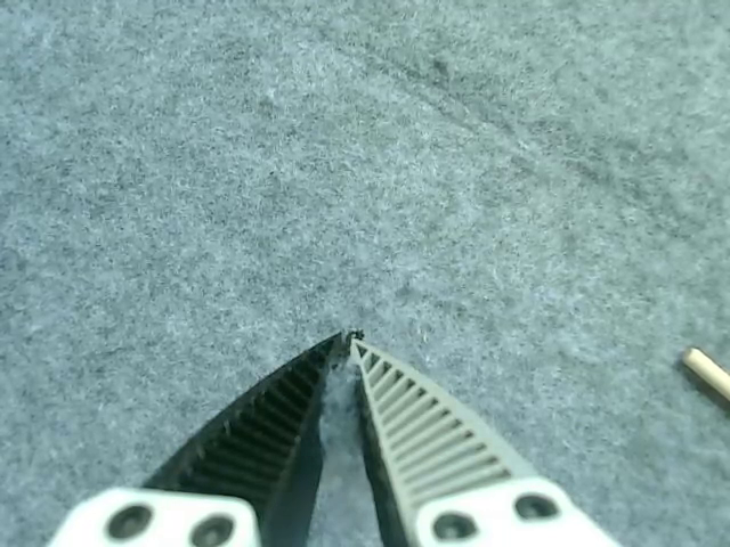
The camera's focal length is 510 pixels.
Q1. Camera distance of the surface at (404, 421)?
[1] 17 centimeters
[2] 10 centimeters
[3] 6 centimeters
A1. [2]

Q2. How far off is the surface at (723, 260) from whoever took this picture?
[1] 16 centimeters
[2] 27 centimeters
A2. [1]

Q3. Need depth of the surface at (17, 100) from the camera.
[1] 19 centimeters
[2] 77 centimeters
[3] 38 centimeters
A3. [1]

